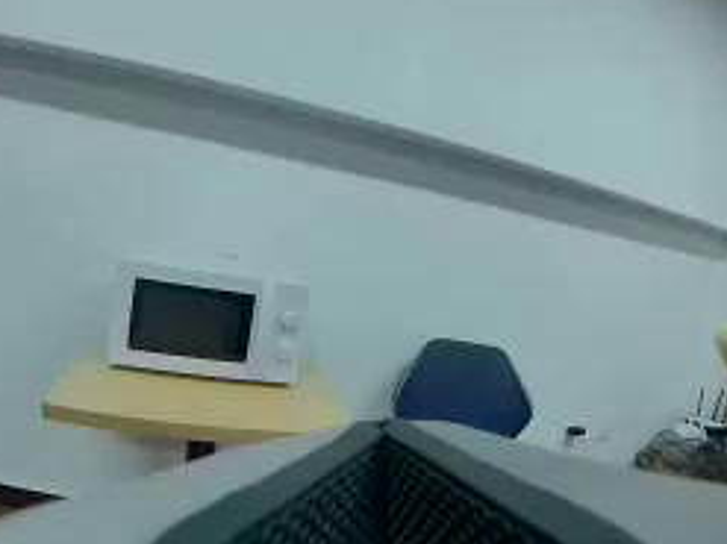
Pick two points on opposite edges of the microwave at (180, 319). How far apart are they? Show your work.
Real size ≈ 46.0 cm
Edges: (112, 311), (304, 336)
Apparent size = sqrt((304 - 112)^2 + (336 - 311)^2) = 194 px
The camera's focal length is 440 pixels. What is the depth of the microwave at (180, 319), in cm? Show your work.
Distance = focal length * real size / apparent size = 440 * 46.0 / 194 = 104.3 cm
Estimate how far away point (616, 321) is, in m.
1.971
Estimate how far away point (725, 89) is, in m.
2.162
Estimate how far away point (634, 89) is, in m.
1.869
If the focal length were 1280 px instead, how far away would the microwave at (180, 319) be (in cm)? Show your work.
Distance = focal length * real size / apparent size = 1280 * 46.0 / 194 = 303.5 cm
